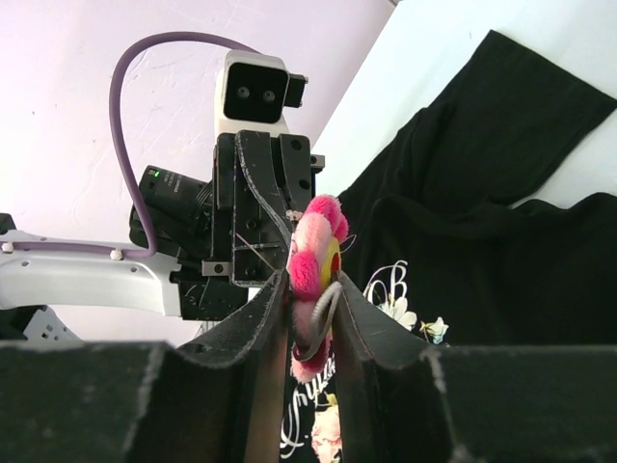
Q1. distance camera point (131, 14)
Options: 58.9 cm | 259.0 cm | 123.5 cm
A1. 58.9 cm

